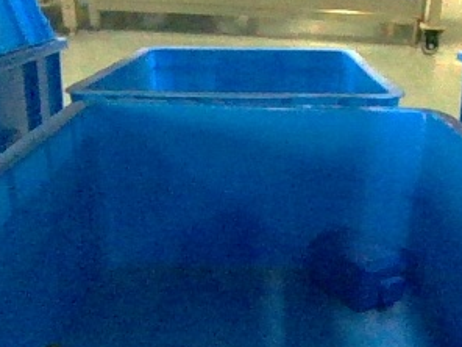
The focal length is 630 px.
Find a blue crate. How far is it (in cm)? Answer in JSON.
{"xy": [255, 77], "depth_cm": 96.0}
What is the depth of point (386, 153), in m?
0.56
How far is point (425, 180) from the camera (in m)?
0.54
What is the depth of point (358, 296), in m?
0.52
